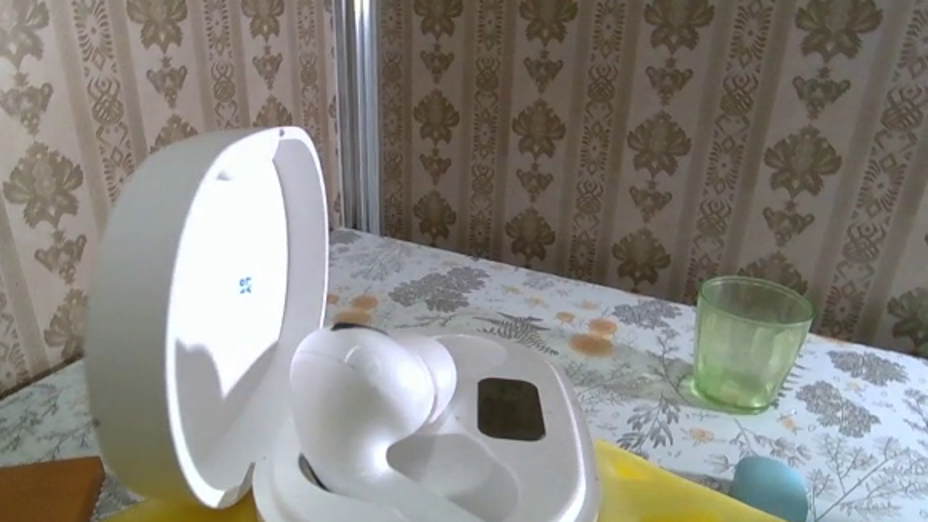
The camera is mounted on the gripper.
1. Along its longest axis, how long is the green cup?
11.1 cm
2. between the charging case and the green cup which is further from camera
The green cup
